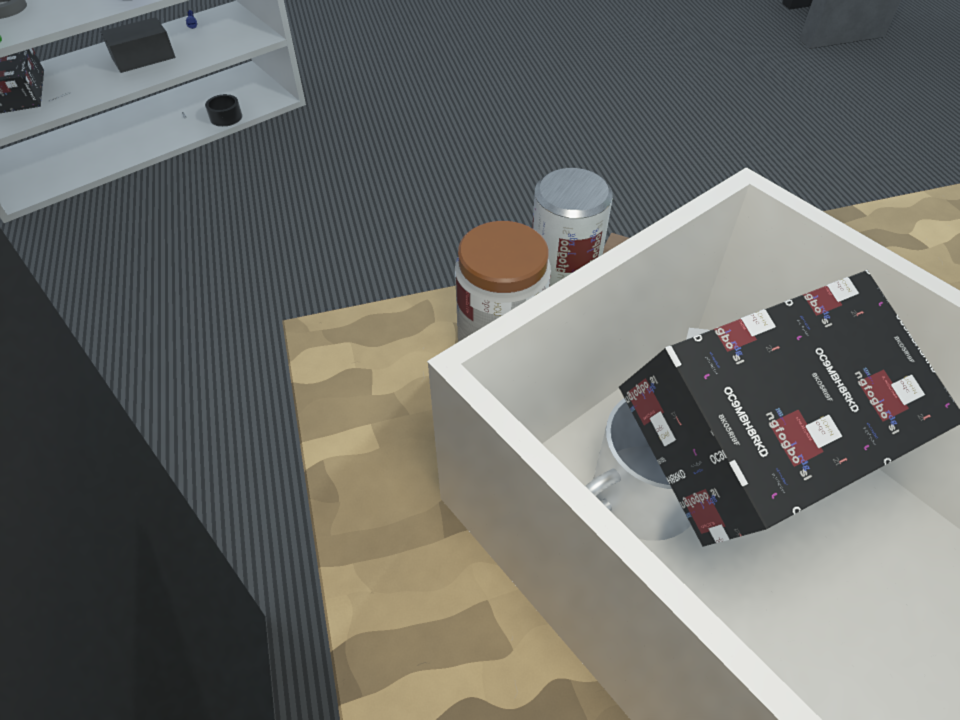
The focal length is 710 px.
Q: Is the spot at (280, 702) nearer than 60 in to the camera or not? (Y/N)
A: Y
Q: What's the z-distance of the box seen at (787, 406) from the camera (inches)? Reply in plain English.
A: Approximately 15.4 in.
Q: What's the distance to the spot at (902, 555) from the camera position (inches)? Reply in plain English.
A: It's roughly 20.4 in from the lens.
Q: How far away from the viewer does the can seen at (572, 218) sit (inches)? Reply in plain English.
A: Close to 22.9 in.
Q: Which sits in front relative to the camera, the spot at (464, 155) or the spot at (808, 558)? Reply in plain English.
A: Should be the spot at (808, 558).
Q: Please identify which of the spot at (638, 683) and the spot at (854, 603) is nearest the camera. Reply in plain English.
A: The spot at (638, 683) is nearer.
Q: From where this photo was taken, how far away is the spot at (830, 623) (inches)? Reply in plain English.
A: It's roughly 19.2 in from the lens.
